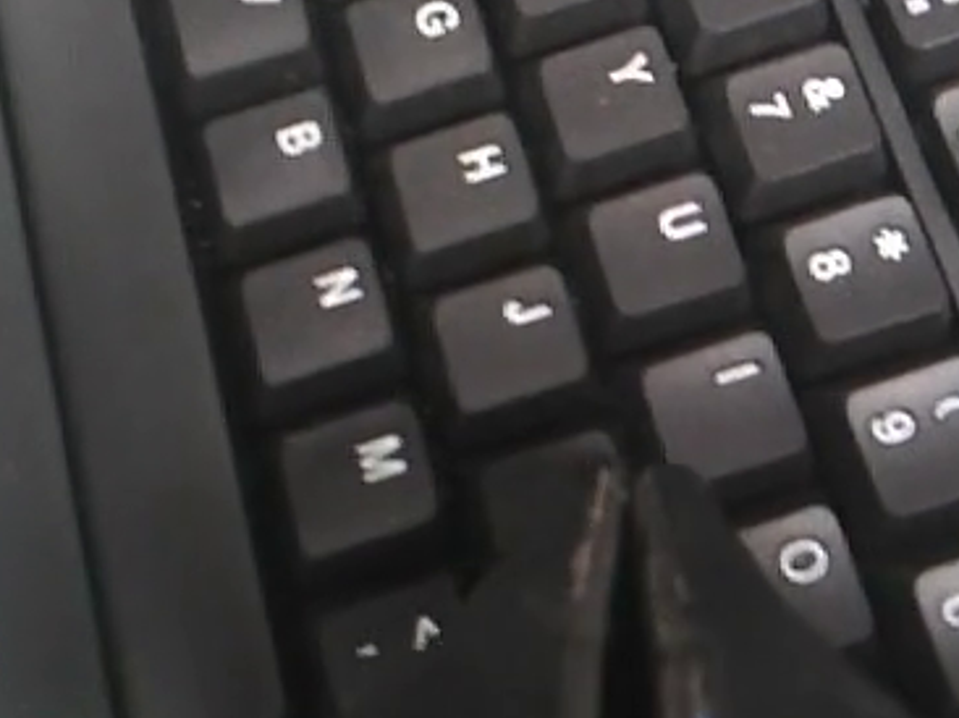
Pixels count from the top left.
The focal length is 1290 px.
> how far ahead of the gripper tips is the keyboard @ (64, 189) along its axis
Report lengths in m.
0.040
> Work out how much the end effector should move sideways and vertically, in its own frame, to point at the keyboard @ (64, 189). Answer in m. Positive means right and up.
(-0.062, 0.031)
